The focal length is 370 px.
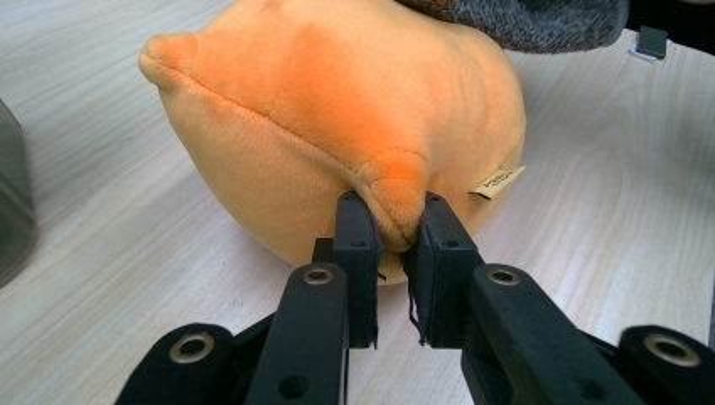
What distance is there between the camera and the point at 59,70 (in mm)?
251

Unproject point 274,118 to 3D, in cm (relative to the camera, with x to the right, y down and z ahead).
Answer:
(-2.2, -2.2, 9.5)

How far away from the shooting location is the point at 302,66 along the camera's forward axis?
0.370ft

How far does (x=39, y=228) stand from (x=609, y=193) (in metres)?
0.29

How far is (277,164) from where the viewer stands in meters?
0.10

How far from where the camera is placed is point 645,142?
0.748 feet

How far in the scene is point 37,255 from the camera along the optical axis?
0.17m

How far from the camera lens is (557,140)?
22.6cm

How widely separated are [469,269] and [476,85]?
67 millimetres

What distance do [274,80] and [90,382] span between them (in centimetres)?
13.1

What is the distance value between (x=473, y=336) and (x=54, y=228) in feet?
0.65

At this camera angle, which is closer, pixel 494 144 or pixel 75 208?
pixel 494 144

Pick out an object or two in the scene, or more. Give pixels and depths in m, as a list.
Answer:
- orange plush toy (338, 118): 0.091 m

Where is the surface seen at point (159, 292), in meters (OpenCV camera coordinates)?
(-0.086, 0.039, 0.158)

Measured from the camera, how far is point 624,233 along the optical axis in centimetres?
18.5

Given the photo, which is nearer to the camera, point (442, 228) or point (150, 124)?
point (442, 228)

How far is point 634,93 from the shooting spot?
25.9 cm
